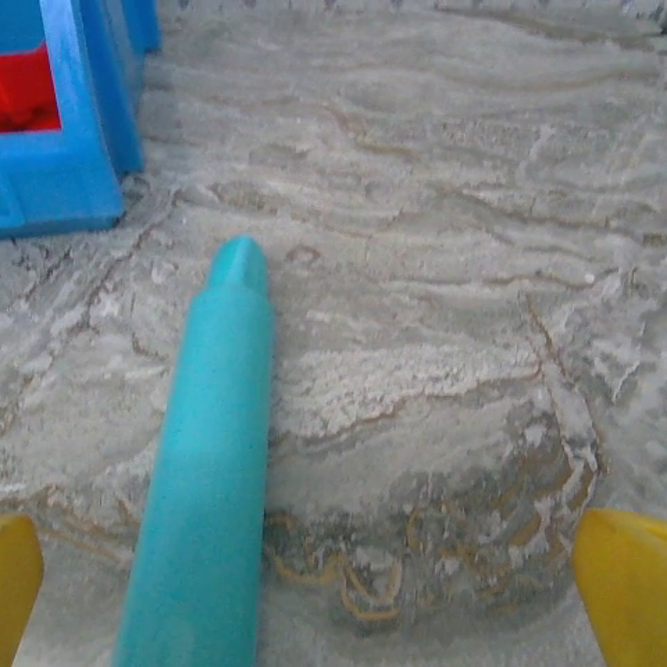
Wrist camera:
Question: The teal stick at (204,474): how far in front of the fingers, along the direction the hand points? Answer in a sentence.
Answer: The remaining forward travel before the fingers are even with the teal stick at (204,474) is 0.047 m.

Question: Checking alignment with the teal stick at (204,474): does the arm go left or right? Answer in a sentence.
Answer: With respect to the fingers, the teal stick at (204,474) is located on the left.

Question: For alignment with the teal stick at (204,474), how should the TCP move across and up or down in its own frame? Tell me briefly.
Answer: The gripper should go 0.027 m left and 0.025 m down.

